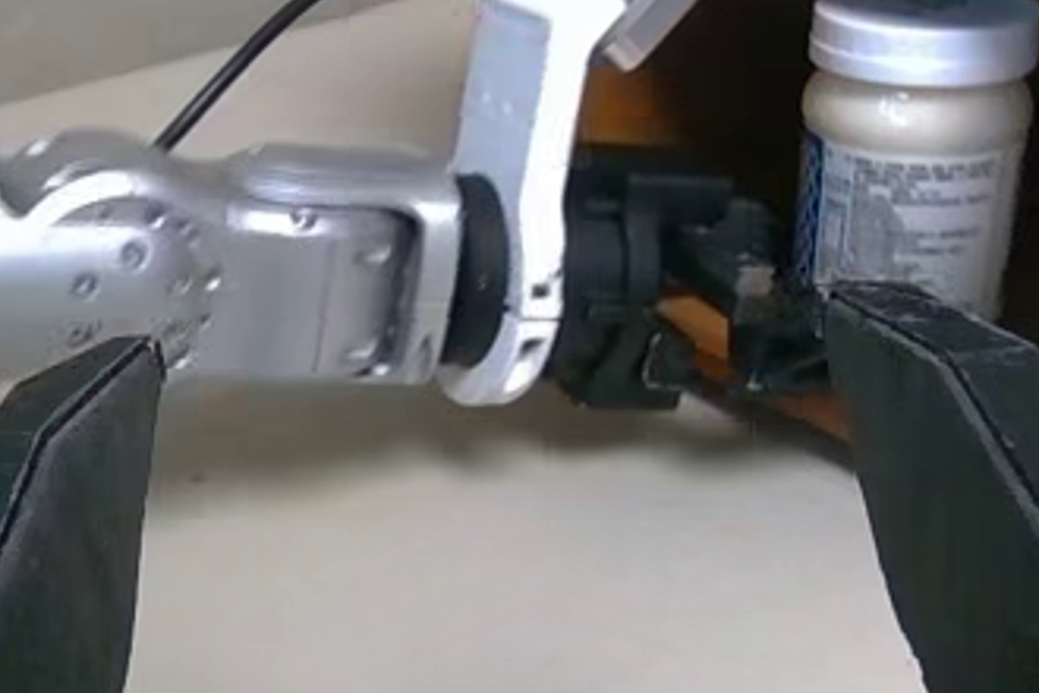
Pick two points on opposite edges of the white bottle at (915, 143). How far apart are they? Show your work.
Physical size: about 4.6 cm
Opposite edges: (806, 132), (1023, 154)
Size in pixels = sqrt((1023 - 806)^2 + (154 - 132)^2) = 218 px
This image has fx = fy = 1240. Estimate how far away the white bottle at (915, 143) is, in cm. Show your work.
Depth = focal length * physical size / size in pixels = 1240 * 4.6 / 218 = 26.2 cm
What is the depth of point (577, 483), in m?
0.312
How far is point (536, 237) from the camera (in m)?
0.272
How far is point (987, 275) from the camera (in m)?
0.281
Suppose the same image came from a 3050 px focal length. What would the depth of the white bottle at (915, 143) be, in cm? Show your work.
Depth = focal length * physical size / size in pixels = 3050 * 4.6 / 218 = 64.4 cm
